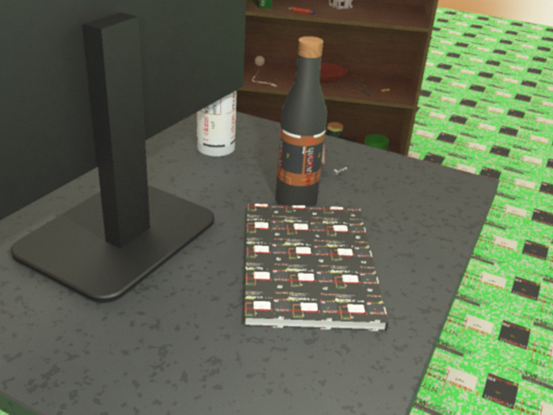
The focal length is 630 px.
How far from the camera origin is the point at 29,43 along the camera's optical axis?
582 millimetres

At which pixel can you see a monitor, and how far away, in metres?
(49, 123), 0.635 metres

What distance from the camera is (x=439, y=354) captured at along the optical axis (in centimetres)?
181.0

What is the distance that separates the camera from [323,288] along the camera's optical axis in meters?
0.723

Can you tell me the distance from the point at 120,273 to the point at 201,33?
0.324 m

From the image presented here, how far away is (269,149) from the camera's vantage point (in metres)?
1.030

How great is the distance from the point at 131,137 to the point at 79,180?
0.236 m

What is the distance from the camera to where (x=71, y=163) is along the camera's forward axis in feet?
2.234

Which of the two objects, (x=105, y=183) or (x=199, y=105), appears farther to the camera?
(x=199, y=105)

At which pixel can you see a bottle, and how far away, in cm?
(302,130), 81.4 cm

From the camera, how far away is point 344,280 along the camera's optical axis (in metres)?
0.737

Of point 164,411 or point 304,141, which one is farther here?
point 304,141

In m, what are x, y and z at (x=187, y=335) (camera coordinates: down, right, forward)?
(0.134, -0.094, 0.664)

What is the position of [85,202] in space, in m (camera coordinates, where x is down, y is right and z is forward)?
(-0.006, -0.257, 0.846)

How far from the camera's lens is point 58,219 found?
31.86 inches

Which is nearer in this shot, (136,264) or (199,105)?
(136,264)

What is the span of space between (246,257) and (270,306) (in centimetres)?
9.1

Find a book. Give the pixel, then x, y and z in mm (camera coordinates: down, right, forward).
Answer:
[310,270], at (74, 40, 749)

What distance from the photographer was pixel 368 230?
850mm

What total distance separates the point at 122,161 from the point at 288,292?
240mm
